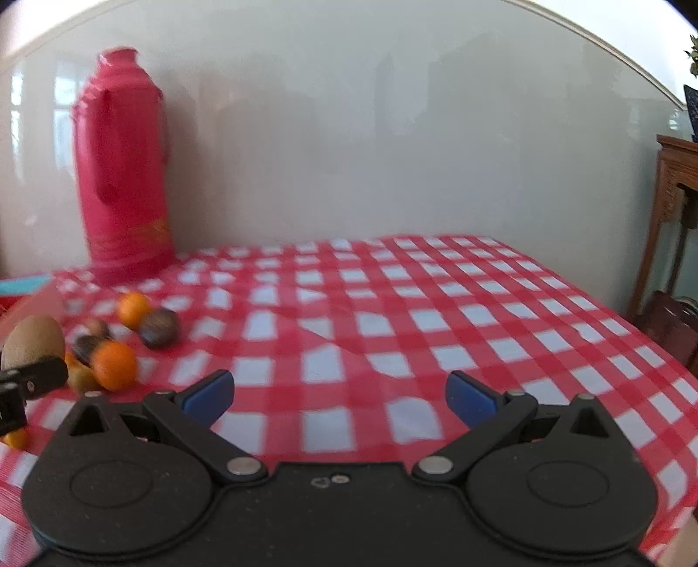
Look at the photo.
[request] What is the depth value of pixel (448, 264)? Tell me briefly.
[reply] Somewhere near 44.7 cm.
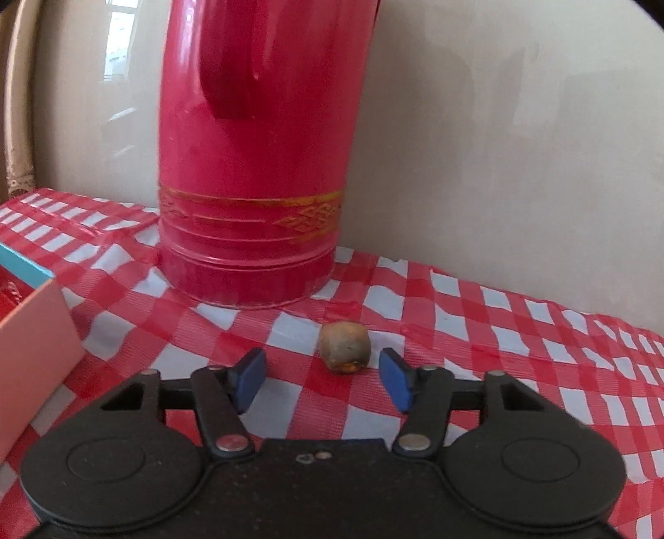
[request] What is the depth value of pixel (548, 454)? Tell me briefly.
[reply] Somewhere near 4.3 cm.
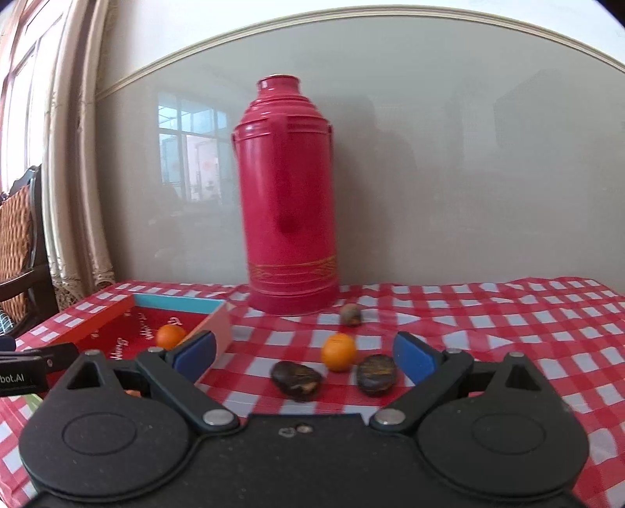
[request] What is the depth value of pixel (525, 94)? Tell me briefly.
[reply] Somewhere near 36.6 cm.
